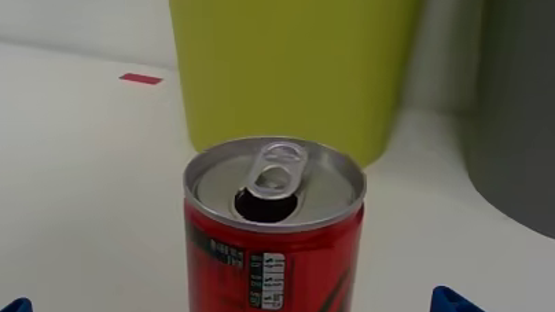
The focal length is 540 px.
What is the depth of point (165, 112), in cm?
47.1
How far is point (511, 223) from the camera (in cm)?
31.6
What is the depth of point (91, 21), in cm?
59.1
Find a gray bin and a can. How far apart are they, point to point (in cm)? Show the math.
Gray bin: at (515, 149), depth ≈ 30.4 cm
Can: at (272, 250), depth ≈ 13.5 cm
Difference across the image ≈ 15.4 cm
Depth difference = 30.4 - 13.5 = 16.9 cm
Total distance = √(difference across the image² + depth difference²) = √(15.4² + 16.9²) = 22.9 cm
